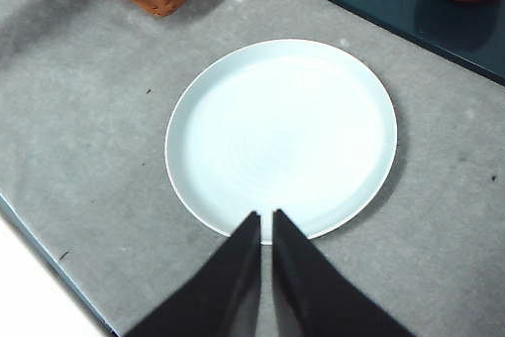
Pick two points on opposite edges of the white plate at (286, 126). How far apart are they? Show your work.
True size ≈ 18.4 cm
Edges: (166, 156), (395, 124)
Size in pixels = sqrt((395 - 166)^2 + (156 - 124)^2) = 231 px
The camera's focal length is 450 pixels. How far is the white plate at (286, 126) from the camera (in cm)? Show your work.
Depth = focal length * true size / size in pixels = 450 * 18.4 / 231 = 35.8 cm
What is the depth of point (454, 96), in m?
0.365
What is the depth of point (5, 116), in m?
0.441
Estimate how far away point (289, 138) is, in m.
0.368
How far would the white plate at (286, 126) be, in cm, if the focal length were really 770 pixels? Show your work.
Depth = focal length * true size / size in pixels = 770 * 18.4 / 231 = 61.3 cm
